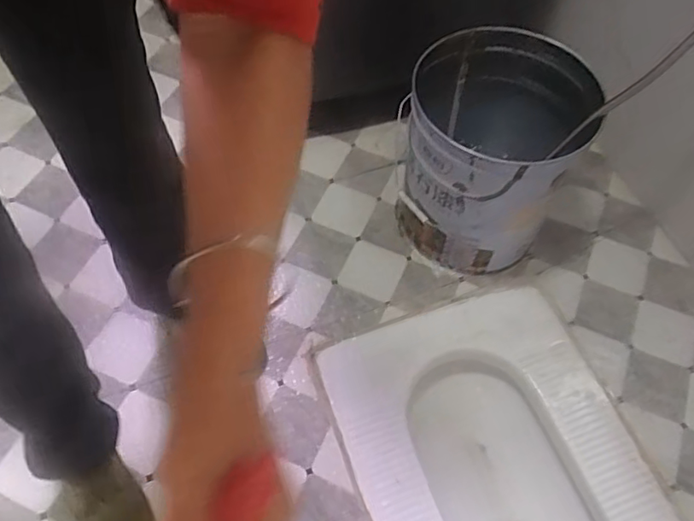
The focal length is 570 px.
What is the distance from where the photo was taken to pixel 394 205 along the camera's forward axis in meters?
1.101

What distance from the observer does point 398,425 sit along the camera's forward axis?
2.956ft

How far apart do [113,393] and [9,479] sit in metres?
0.179

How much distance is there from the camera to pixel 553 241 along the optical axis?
104.4 cm

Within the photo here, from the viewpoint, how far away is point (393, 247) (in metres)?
1.069

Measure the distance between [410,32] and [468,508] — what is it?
33.92 inches

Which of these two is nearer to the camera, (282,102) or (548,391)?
(282,102)

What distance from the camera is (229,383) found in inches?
11.13

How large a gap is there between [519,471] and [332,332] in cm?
38.6

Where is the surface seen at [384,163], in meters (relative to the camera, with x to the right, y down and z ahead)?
(0.075, -0.192, 1.135)

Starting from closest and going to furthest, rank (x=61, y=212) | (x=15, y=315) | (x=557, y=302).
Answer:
(x=15, y=315) < (x=557, y=302) < (x=61, y=212)

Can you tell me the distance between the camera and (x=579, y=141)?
81.2cm

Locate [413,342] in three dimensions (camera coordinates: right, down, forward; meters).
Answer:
(0.112, 0.138, 0.955)

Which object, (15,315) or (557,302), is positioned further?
(557,302)

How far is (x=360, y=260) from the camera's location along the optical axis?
3.448ft

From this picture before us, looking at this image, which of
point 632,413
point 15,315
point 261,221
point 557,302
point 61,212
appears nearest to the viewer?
point 261,221

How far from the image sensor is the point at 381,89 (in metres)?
1.113

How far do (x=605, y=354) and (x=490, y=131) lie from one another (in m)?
0.416

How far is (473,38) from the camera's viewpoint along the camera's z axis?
906 mm

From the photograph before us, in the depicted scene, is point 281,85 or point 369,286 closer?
point 281,85

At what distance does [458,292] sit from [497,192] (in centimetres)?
24.5

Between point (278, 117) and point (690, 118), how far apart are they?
60.8cm

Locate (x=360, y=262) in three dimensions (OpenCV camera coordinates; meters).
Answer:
(0.025, 0.004, 1.047)
